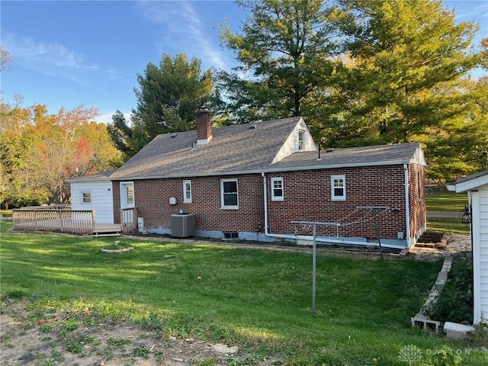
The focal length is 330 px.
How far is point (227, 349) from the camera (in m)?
3.768
